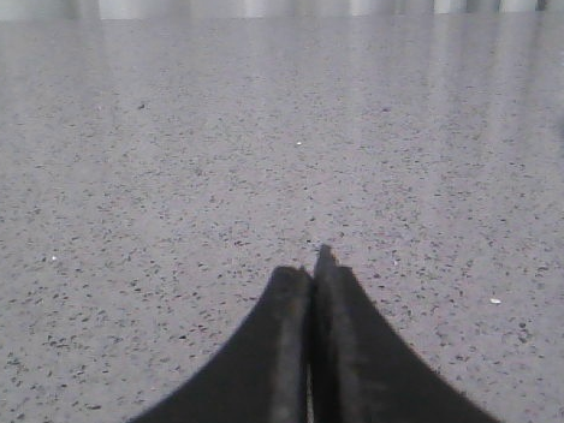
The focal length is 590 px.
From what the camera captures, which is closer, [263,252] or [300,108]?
[263,252]

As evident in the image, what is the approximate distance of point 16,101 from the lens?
0.460 metres

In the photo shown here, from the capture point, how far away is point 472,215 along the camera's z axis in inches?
11.46

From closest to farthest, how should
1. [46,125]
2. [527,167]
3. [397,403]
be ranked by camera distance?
1. [397,403]
2. [527,167]
3. [46,125]

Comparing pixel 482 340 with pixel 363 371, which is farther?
pixel 482 340

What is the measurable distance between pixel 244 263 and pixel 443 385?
190 mm

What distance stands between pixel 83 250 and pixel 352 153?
166 mm

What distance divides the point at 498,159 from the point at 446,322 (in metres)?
0.155

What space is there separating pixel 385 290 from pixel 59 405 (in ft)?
0.412

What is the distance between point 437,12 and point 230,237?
57.2cm

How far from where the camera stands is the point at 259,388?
0.247ft

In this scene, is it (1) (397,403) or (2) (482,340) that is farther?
(2) (482,340)

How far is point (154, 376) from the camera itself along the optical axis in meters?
0.210

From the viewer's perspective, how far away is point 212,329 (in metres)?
0.228

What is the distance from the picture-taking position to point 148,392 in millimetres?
203

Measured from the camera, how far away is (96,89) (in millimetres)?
482

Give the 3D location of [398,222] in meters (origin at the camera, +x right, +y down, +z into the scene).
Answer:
(0.057, 0.006, 0.288)

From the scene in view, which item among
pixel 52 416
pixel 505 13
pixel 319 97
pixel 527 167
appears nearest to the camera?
pixel 52 416

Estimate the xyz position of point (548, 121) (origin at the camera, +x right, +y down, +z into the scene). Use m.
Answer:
(0.182, -0.061, 0.392)

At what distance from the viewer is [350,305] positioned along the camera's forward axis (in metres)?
0.101

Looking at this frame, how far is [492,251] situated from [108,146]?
0.244m

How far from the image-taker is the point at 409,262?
260 millimetres

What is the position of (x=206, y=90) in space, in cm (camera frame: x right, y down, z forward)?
(-6.1, -9.8, 47.5)
